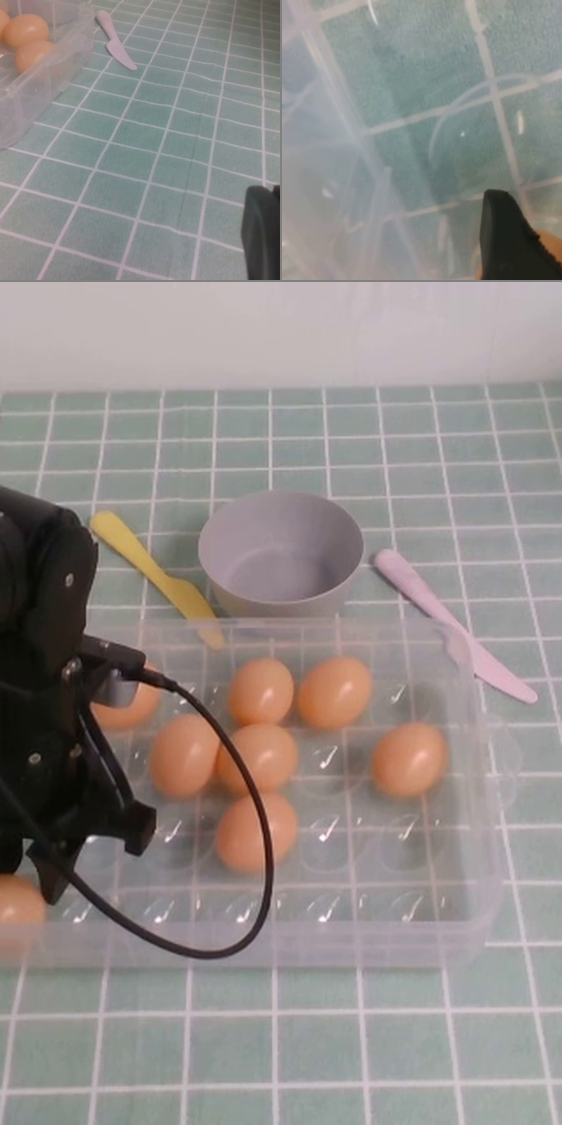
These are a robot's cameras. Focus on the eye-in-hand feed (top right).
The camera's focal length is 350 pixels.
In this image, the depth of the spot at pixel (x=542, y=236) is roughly 12.0 cm.
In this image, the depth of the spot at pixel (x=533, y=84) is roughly 10.8 cm.
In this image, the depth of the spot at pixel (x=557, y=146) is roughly 11.9 cm.
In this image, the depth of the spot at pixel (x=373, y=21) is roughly 10.2 cm.
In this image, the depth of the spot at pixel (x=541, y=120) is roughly 11.4 cm.
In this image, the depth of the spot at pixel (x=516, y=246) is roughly 7.8 cm.
